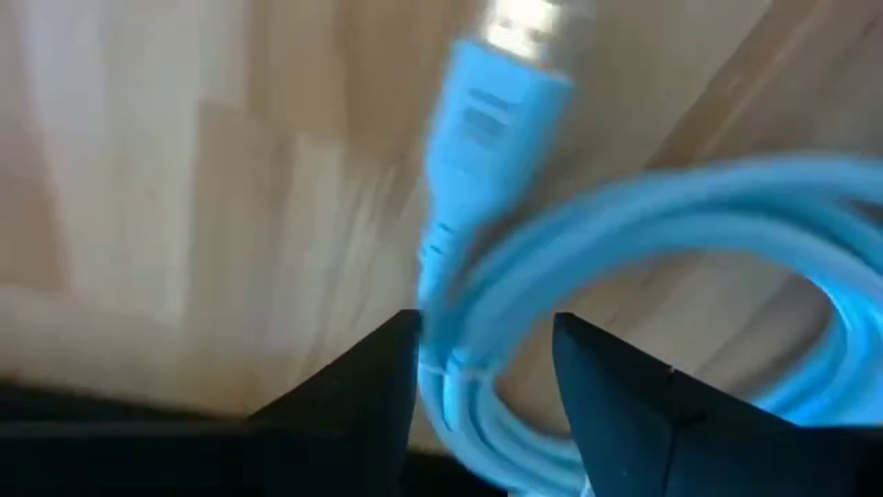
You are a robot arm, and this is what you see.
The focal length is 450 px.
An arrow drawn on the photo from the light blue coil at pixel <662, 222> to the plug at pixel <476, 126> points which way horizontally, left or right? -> Left.
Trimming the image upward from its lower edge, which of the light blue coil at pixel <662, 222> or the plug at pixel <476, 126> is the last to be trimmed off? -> The plug.
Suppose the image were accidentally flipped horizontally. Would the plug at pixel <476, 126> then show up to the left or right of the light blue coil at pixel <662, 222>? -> Right.
